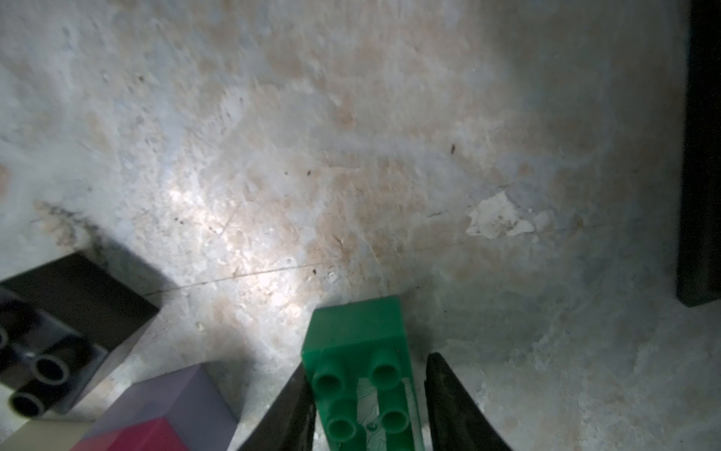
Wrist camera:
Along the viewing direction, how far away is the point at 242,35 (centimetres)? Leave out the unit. 6.7
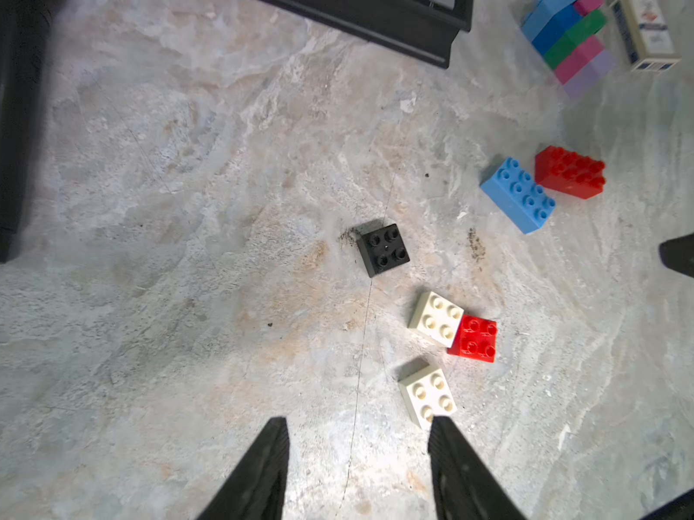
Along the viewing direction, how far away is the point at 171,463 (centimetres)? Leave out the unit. 19.6
